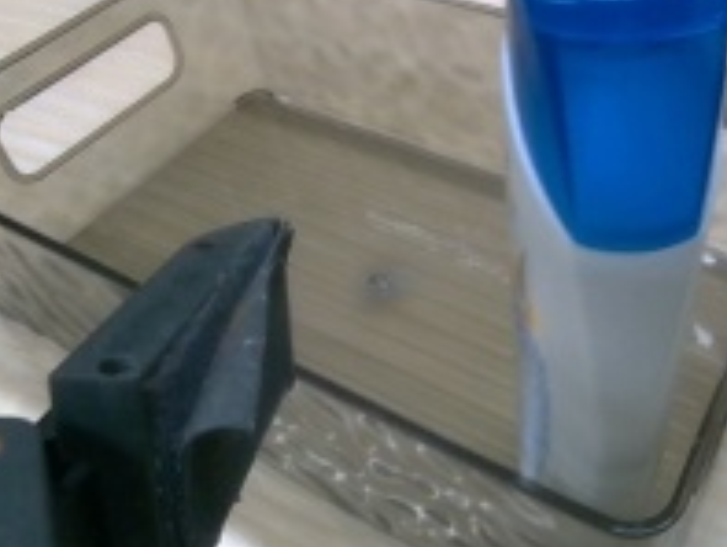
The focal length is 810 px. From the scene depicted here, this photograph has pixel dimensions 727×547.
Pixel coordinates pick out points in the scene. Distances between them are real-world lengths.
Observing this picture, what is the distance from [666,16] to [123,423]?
8.0 centimetres

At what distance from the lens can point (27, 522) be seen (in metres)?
0.060

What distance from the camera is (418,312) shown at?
28.9cm

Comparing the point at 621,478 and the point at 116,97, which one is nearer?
the point at 621,478

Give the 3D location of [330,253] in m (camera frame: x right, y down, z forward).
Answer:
(-0.011, -0.008, 0.316)

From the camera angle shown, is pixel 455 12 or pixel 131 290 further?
pixel 455 12

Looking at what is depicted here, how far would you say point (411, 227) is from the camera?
1.041ft

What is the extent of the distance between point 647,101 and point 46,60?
25.5cm

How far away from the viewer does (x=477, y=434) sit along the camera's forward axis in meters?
0.254

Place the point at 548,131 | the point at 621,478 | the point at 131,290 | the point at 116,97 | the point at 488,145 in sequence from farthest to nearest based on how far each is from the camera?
the point at 116,97, the point at 488,145, the point at 131,290, the point at 621,478, the point at 548,131

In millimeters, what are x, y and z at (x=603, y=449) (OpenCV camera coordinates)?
(45, 33, 149)

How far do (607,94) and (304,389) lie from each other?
107mm

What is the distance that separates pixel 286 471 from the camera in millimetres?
252

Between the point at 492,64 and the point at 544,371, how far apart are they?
0.178 metres

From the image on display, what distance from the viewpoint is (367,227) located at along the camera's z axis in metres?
0.321

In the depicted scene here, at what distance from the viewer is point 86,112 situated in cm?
40.4

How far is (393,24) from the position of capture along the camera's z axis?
0.313 meters

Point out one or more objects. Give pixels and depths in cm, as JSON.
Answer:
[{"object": "bottle", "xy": [614, 138], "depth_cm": 10.7}]
